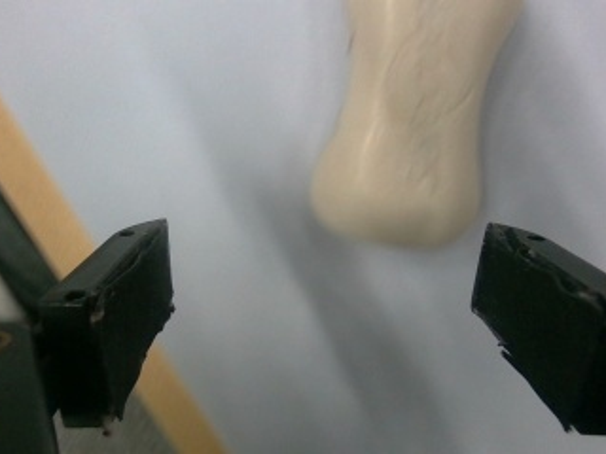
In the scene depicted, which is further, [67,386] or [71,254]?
[71,254]

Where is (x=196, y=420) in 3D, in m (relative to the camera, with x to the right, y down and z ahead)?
(-0.045, 0.082, 0.171)

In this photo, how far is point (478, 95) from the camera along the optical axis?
11.7 centimetres

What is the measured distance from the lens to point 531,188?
149 mm

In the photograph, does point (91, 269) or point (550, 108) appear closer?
point (91, 269)

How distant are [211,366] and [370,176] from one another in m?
0.10

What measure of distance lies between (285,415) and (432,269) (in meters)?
0.08

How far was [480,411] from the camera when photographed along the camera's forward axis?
0.16m

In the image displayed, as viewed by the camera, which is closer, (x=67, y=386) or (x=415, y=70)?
(x=67, y=386)

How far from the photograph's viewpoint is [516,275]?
0.09 meters

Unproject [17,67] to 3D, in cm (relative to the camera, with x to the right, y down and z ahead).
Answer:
(-10.6, -5.9, 14.6)

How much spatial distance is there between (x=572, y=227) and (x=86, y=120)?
0.595ft

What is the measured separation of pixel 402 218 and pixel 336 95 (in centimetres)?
5.3

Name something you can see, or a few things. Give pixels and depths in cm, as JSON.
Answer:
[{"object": "soap", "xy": [411, 123], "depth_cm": 11.4}]

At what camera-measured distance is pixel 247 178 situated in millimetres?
151

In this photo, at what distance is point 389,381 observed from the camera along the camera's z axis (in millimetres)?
162

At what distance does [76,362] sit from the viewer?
0.210ft

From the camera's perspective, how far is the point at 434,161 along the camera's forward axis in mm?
116
